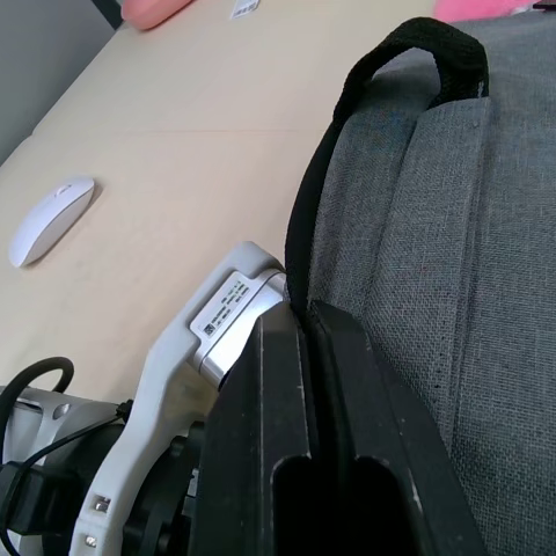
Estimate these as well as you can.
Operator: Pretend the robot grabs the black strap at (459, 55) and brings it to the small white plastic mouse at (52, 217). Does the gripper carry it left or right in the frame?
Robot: Left
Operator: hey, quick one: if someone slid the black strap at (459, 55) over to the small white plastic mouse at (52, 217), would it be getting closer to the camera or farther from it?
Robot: Farther
